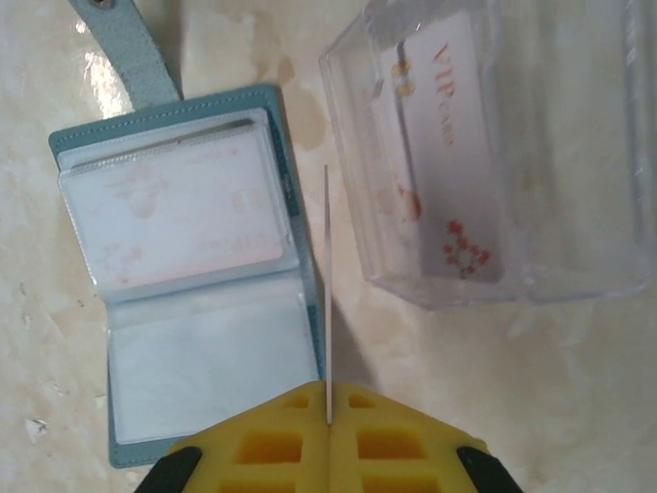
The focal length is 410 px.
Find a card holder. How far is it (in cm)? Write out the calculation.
Location: (181, 190)
Edge pixels: (100, 294), (310, 254)
Apparent size = √((310 − 100)² + (294 − 254)²) = 214 px
Actual size ≈ 9.9 cm
Depth = focal length × actual size ÷ apparent size = 410 × 9.9 ÷ 214 = 19.0 cm
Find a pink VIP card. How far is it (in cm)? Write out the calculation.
Location: (429, 107)
Edge pixels: (417, 33), (457, 278)
Apparent size = √((457 − 417)² + (278 − 33)²) = 248 px
Actual size ≈ 8.5 cm
Depth = focal length × actual size ÷ apparent size = 410 × 8.5 ÷ 248 = 14.1 cm
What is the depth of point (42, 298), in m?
0.199
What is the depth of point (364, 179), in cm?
17.9
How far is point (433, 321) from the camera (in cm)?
19.2
